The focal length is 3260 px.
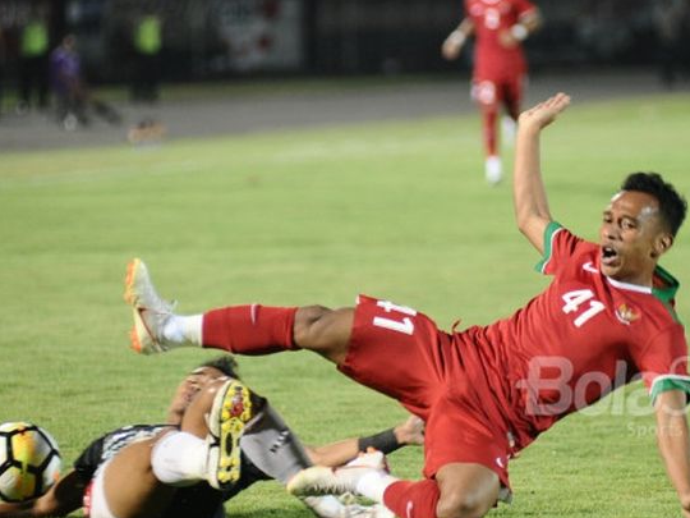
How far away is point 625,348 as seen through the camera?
44.3 feet

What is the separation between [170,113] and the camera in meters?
78.0

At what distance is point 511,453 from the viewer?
13.6m

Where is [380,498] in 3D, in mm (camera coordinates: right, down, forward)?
(144, 977, 13337)

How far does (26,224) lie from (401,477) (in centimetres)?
2082

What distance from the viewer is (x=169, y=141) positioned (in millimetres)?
62103

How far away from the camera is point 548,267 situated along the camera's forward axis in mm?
14537

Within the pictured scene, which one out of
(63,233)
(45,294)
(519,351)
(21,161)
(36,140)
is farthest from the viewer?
(36,140)

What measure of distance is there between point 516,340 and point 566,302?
272mm

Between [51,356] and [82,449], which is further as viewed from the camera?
[51,356]

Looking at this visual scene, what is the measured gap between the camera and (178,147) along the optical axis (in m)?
58.8

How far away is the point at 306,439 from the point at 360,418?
119 cm

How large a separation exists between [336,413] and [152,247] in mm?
14096

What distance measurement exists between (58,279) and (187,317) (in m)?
15.1

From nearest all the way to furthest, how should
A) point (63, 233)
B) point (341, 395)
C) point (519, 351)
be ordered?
1. point (519, 351)
2. point (341, 395)
3. point (63, 233)

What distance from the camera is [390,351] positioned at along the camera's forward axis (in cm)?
1385

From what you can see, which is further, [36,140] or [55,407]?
[36,140]

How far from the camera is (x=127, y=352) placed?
74.9 ft

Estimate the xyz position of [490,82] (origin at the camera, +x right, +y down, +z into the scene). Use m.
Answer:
(1.98, -2.41, 44.54)

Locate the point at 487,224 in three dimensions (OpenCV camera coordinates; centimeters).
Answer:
(162, -39, 3711)

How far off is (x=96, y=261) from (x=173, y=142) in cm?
3015

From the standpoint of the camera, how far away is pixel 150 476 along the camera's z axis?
13.6 m

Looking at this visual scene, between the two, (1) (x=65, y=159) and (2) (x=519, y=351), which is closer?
(2) (x=519, y=351)
